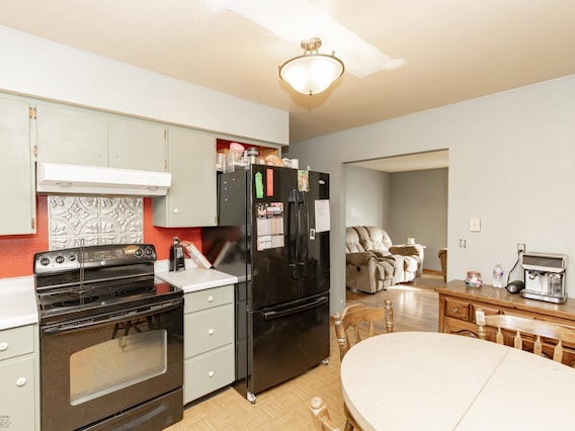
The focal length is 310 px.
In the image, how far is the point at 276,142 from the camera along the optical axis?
3.11 m

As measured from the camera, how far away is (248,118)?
2.87 meters

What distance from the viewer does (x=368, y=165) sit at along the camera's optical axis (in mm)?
6840

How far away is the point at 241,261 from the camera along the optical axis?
7.84 ft

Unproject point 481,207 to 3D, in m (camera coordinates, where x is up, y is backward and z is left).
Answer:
(0.07, -2.83, -1.73)

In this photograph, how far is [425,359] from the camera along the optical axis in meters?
1.43

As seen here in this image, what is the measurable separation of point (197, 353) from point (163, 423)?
46 centimetres

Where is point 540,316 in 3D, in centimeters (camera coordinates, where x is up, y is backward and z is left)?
(-69, -218, -173)

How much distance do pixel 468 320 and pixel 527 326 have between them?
2.77ft

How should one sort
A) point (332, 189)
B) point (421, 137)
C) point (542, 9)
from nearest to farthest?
point (542, 9) < point (421, 137) < point (332, 189)

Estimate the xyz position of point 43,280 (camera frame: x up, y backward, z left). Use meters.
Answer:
(-0.43, -1.95, 1.61)

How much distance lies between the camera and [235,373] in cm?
247

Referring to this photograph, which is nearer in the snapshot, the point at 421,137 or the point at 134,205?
the point at 134,205

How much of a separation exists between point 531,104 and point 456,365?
2298 millimetres

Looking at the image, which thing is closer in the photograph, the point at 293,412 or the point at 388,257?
the point at 293,412

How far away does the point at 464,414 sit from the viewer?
1057 mm

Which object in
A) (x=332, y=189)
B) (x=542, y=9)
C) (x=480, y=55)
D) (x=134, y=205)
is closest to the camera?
(x=542, y=9)

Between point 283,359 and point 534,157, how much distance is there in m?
2.59

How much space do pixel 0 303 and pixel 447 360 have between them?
7.96 ft

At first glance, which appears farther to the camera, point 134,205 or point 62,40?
point 134,205

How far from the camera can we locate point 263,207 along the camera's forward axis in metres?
2.36

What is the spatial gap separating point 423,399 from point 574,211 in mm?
2190

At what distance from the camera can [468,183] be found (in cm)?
290
